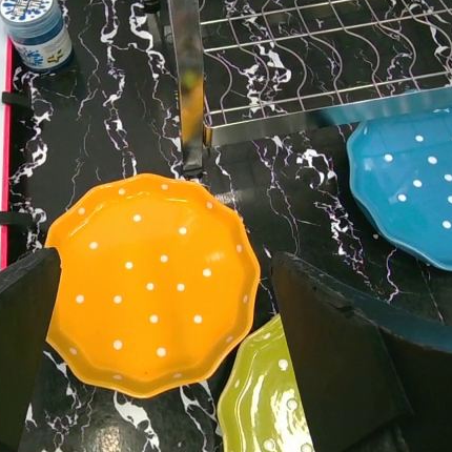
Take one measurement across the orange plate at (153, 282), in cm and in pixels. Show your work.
True size ≈ 19.3 cm
Opposite edges: (151, 173), (154, 395)
Size in pixels = √((154 − 151)² + (395 − 173)²) = 222 px
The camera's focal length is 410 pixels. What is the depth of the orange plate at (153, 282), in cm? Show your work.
Distance = focal length × true size ÷ size in pixels = 410 × 19.3 ÷ 222 = 35.6 cm
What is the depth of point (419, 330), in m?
0.080
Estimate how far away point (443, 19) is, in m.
0.489
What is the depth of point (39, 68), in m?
0.486
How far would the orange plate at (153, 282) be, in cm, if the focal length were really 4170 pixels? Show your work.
Distance = focal length × true size ÷ size in pixels = 4170 × 19.3 ÷ 222 = 362.5 cm
